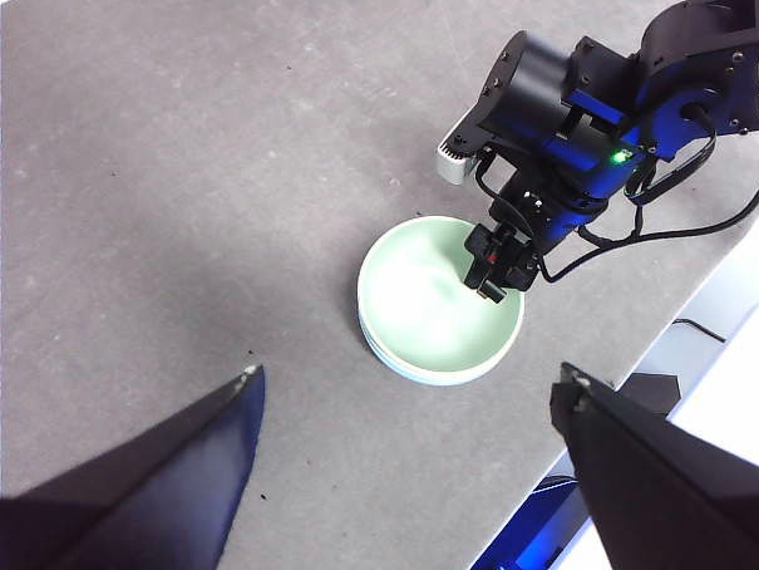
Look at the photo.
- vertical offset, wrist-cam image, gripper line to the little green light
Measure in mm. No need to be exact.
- Up 15 mm
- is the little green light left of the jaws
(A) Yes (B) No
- (B)
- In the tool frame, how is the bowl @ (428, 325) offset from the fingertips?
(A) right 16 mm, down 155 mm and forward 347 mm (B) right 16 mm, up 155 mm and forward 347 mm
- (A)
